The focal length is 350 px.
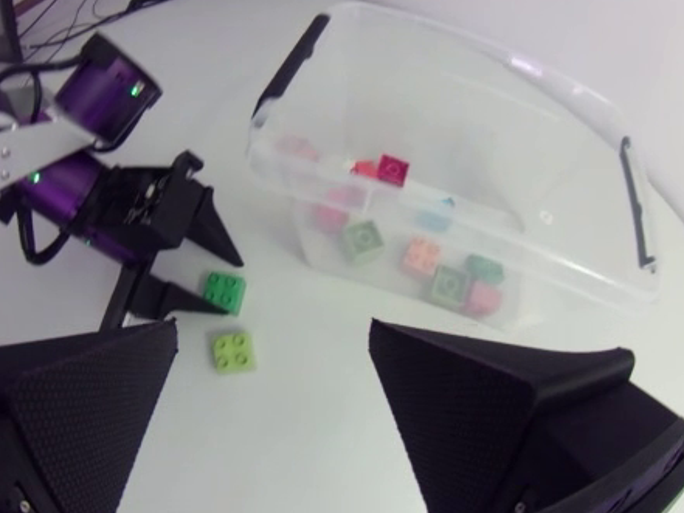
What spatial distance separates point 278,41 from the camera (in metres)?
0.482

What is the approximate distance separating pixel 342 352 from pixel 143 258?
0.183 metres

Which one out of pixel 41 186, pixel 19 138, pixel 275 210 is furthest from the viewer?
pixel 275 210

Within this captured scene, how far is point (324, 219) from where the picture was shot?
23.0 cm

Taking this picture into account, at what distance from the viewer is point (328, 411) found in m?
0.282

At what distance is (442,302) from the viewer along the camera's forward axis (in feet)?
1.031

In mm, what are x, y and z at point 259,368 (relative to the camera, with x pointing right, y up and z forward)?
(-69, -98, 291)

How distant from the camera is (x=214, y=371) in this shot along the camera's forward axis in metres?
0.285

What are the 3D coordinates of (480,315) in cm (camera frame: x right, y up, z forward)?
(13.0, -5.5, 30.8)

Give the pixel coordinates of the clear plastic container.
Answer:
(279, 172)

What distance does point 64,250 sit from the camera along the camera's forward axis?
31.1 centimetres

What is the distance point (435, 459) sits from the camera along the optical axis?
0.240 ft

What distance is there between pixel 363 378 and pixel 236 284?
0.140 metres

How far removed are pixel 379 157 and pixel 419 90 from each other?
0.098m

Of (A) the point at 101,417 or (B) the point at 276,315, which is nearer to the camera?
(A) the point at 101,417

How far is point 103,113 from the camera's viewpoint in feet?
0.544

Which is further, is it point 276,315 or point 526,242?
point 276,315

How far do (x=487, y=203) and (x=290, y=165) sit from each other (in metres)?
0.289
